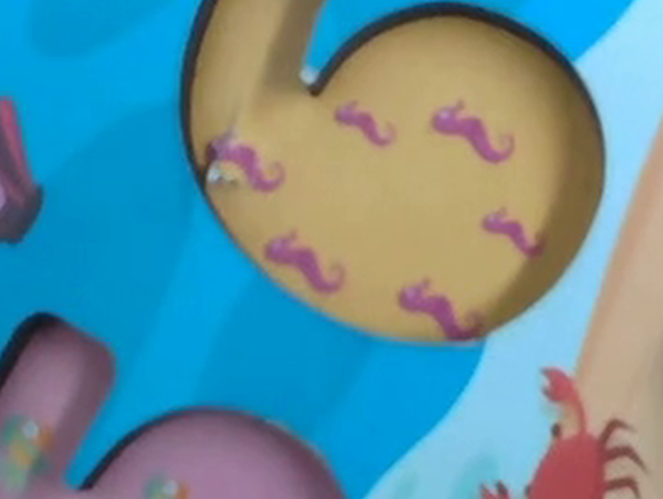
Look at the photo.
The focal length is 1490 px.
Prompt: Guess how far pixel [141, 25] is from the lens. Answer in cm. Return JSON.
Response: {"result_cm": 11.8}

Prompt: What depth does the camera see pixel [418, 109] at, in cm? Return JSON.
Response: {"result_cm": 11.7}

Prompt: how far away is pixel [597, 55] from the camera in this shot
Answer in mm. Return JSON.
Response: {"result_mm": 114}

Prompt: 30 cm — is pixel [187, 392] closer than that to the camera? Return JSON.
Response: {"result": true}

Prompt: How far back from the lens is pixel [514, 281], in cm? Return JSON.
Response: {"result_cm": 11.5}

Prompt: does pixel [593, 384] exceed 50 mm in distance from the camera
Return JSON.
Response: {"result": true}

